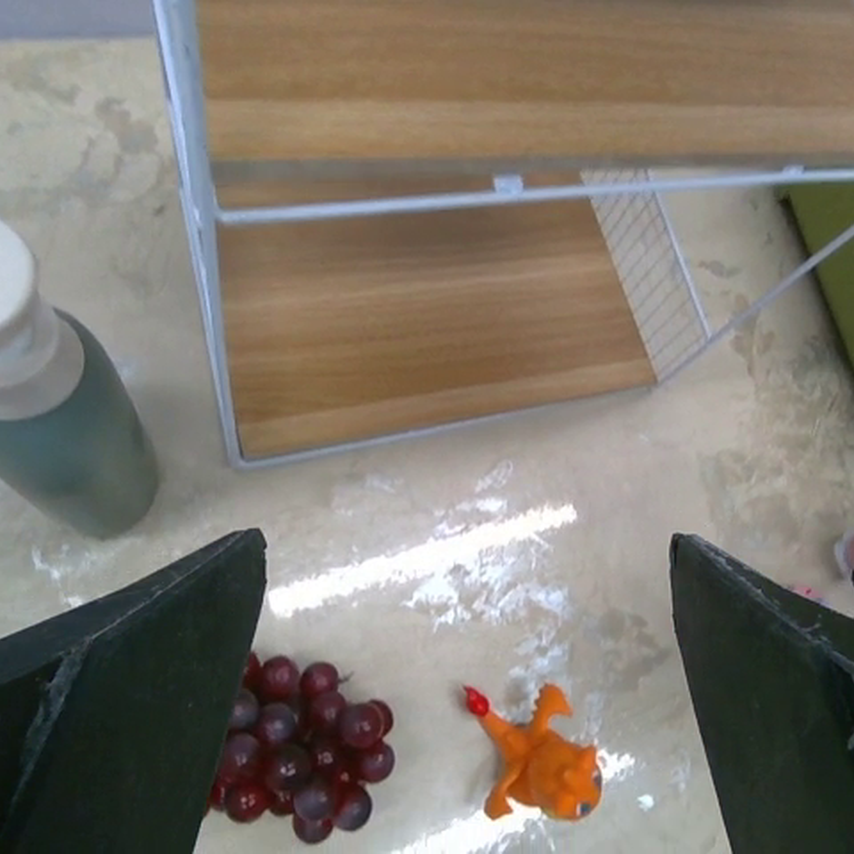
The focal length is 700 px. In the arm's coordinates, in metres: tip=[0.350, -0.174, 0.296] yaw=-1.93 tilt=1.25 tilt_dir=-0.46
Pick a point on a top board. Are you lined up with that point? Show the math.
Top board: at (322, 84)
Going straight down, the gripper lands at: (343, 653)
Error right in the image ≈ -0.041 m
Error up in the image ≈ 0.146 m
Image right, in the arm's axes = (cos(yaw), sin(yaw)) = (cos(-1.93), sin(-1.93)) = (-0.352, -0.936)
Image up, in the arm's axes = (-sin(yaw), cos(yaw)) = (0.936, -0.352)
Move = error right × image right + error up × image up = -0.041 × (-0.352, -0.936) + 0.146 × (0.936, -0.352) = (0.151, -0.013) m
New position = tip + move = (0.350, -0.174) + (0.151, -0.013) = (0.501, -0.187) m
Distance to move = √(0.151² + (-0.013)²) = 0.152 m
Lined up (within 0.02 m)? 0.152 ≥ 0.02, so no
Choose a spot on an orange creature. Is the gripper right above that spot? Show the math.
Orange creature: at (552, 774)
Going straight down, the gripper lands at: (343, 653)
Error right in the image ≈ 0.105 m
Error up in the image ≈ -0.062 m
Image right, in the arm's axes = (cos(yaw), sin(yaw)) = (cos(-1.93), sin(-1.93)) = (-0.352, -0.936)
Image up, in the arm's axes = (-sin(yaw), cos(yaw)) = (0.936, -0.352)
Move = error right × image right + error up × image up = 0.105 × (-0.352, -0.936) + (-0.062) × (0.936, -0.352) = (-0.095, -0.076) m
New position = tip + move = (0.350, -0.174) + (-0.095, -0.076) = (0.255, -0.250) m
Distance to move = √((-0.095)² + (-0.076)²) = 0.122 m
Lined up (within 0.02 m)? 0.122 ≥ 0.02, so no
